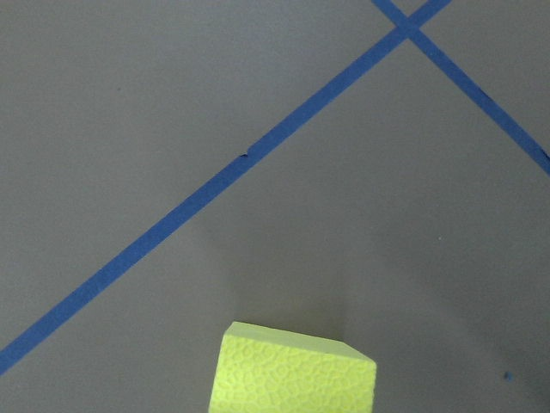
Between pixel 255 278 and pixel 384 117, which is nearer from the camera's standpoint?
pixel 255 278

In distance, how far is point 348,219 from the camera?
0.751 feet

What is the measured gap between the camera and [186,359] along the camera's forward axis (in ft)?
0.69

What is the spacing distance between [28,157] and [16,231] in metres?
0.04

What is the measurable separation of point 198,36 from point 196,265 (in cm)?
14.0

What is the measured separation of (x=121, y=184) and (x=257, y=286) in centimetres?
9.6

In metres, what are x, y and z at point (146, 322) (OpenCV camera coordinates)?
(-0.069, 0.061, 0.213)

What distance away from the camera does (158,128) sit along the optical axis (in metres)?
0.23

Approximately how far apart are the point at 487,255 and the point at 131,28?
0.25 meters

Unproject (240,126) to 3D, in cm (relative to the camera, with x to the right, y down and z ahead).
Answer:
(-2.1, -4.9, 23.6)

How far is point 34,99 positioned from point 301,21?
0.17 metres

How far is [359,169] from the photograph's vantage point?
0.771 ft

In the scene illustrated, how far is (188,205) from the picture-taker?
0.23 m

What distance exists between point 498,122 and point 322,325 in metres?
0.16

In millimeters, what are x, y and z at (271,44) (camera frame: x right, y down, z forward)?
(-2, -102, 247)

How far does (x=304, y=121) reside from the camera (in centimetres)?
23.8

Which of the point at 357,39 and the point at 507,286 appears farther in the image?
the point at 357,39

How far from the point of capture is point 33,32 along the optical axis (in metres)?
0.24

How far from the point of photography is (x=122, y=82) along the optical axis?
23.8 cm

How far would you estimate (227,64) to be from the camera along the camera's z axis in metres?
0.24
